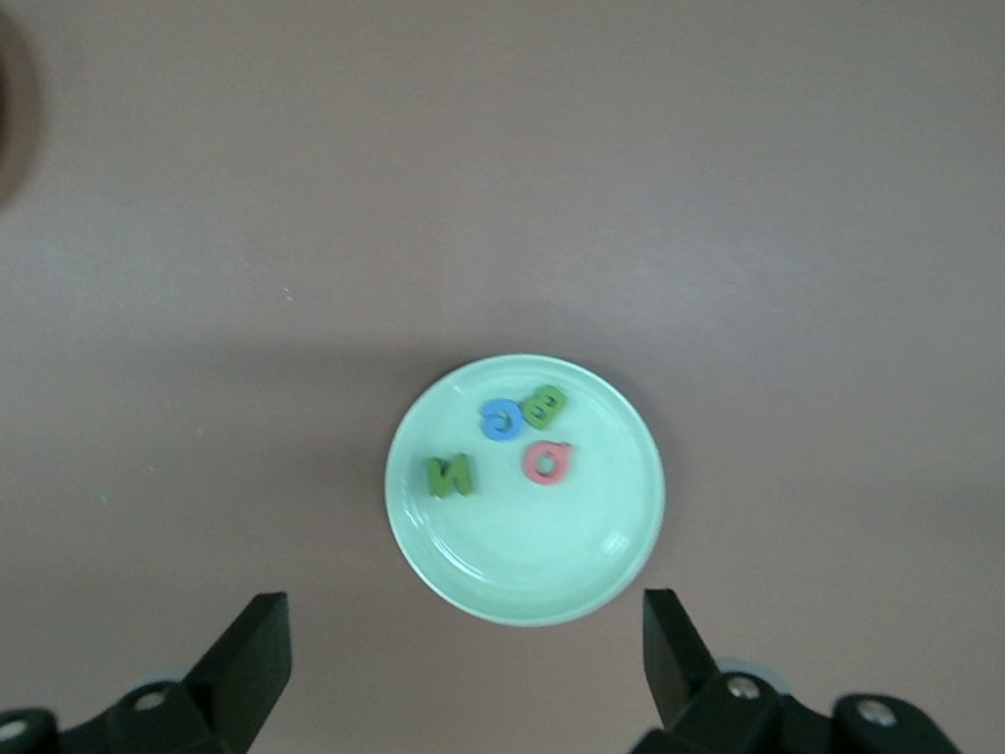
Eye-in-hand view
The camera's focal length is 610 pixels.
<question>Quick one: is the green plate @ (539, 545) under 30 centimeters wide? Return JSON.</question>
<answer>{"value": true}</answer>
<question>Please tell me the depth of the green plate @ (539, 545) as seen from the camera. In centimeters, please. Return JSON.</question>
<answer>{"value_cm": 45.7}</answer>
